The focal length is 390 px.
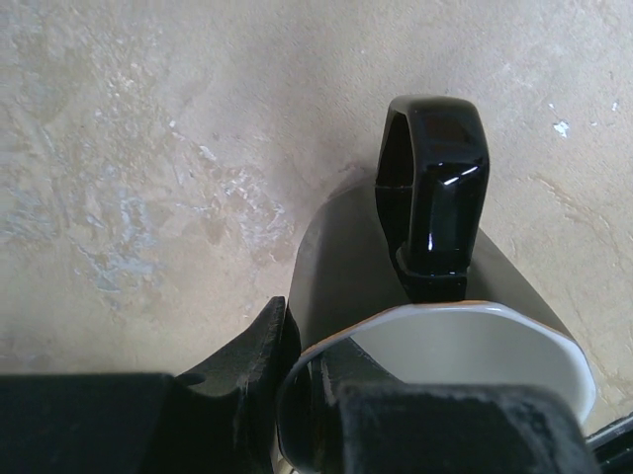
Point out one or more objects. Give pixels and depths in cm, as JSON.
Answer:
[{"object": "mug", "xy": [435, 178], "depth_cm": 7.5}]

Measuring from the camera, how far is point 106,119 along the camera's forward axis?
0.555 feet

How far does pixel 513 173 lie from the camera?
185 millimetres

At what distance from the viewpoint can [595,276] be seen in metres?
0.219

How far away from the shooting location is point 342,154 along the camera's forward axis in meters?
0.179

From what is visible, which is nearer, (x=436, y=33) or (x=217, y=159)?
(x=436, y=33)

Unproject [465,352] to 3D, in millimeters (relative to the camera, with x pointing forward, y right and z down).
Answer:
(136, 51, 40)

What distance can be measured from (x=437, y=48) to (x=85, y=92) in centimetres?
15.0

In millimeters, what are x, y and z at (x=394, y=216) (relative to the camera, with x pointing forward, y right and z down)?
(116, 22, -7)

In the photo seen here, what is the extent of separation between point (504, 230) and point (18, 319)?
0.286m

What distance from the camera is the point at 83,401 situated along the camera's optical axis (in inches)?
1.25

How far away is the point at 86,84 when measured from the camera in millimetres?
161

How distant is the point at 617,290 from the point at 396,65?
0.619ft

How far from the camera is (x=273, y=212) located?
195 mm

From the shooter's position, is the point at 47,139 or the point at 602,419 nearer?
the point at 47,139

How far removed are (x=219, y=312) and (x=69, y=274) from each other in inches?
3.34

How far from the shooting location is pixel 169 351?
24.5 cm
